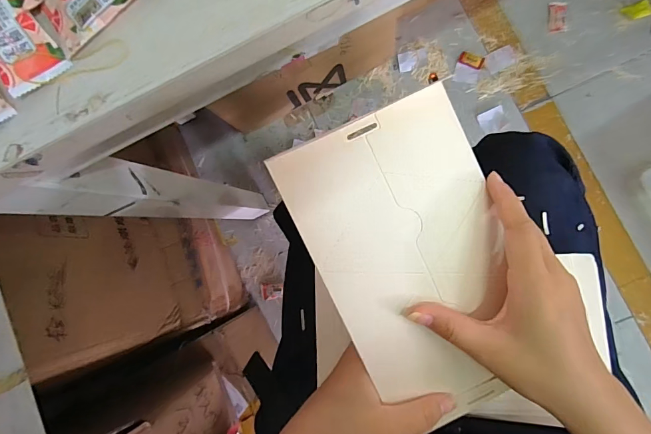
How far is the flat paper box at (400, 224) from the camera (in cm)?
25.0
